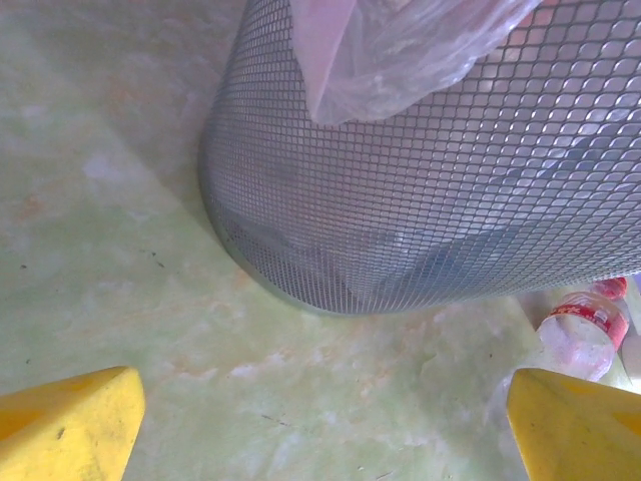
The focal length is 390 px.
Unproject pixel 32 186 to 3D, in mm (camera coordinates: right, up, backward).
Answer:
(-158, 29, -214)

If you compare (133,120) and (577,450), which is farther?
(133,120)

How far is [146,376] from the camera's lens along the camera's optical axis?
0.21 m

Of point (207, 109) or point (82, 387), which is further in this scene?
point (207, 109)

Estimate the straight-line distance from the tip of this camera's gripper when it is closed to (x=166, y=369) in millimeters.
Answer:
159

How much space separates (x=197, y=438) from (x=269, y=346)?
66 millimetres

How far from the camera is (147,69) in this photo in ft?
0.89

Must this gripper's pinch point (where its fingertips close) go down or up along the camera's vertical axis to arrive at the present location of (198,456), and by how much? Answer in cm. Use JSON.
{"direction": "down", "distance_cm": 8.9}

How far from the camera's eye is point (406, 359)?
0.31 meters

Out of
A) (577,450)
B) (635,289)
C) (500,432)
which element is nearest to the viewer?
(577,450)

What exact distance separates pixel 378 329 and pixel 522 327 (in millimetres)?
181

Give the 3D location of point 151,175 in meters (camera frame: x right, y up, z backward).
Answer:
(-0.107, 0.041, -0.249)

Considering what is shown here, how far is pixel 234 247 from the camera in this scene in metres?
0.25

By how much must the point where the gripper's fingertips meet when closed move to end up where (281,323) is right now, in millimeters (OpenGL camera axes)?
(-27, -26, -168)

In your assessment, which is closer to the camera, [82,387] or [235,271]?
[82,387]

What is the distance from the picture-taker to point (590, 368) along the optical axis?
0.34 meters

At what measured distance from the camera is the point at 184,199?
255mm

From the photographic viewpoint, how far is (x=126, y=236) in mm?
231

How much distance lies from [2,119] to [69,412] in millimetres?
222

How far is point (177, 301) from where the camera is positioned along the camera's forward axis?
235mm

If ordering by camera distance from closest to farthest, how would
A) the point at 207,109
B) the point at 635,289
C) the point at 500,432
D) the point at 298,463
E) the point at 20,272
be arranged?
the point at 20,272
the point at 298,463
the point at 207,109
the point at 500,432
the point at 635,289

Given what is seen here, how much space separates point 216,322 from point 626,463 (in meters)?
0.21

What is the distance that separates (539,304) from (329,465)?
0.954 ft

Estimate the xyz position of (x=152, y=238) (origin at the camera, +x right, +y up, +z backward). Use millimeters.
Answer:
(-102, 1, -238)

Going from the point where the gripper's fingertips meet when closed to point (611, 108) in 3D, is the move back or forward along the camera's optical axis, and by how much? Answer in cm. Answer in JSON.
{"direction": "forward", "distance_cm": 1.9}

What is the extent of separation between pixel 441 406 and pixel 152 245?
0.24 m

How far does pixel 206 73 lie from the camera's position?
0.29m
